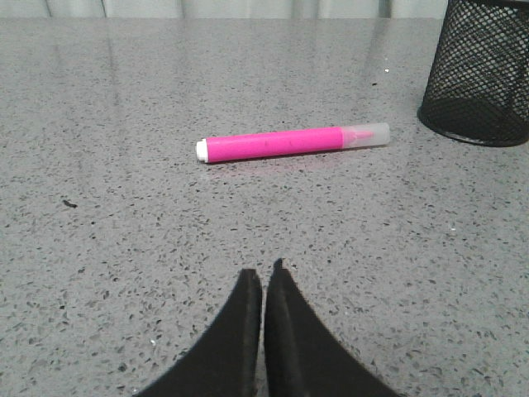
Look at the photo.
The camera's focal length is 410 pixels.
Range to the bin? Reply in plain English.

Approximately 262 mm.

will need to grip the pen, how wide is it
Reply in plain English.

It's about 16 mm across.

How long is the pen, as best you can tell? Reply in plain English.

My estimate is 135 mm.

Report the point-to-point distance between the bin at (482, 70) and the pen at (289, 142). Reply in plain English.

They're about 130 mm apart.

